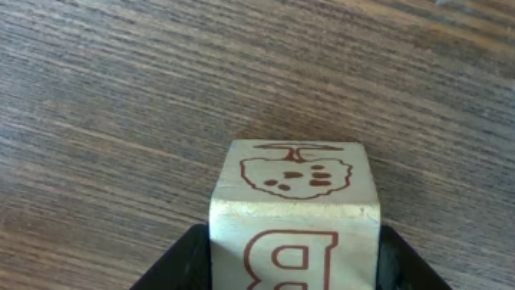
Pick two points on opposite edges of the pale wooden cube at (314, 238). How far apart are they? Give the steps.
Physical span: about 3.0 cm
Endpoints: (211, 238), (378, 238)
Span in the image = 378 - 211 = 167 px
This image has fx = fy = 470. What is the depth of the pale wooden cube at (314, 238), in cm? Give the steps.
Distance = focal length * physical span / span in the image = 470 * 3.0 / 167 = 8.4 cm
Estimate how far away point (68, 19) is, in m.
0.103
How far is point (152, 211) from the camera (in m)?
0.115
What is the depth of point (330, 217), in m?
0.082
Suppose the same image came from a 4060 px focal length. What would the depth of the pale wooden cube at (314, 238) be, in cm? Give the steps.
Distance = focal length * physical span / span in the image = 4060 * 3.0 / 167 = 72.9 cm
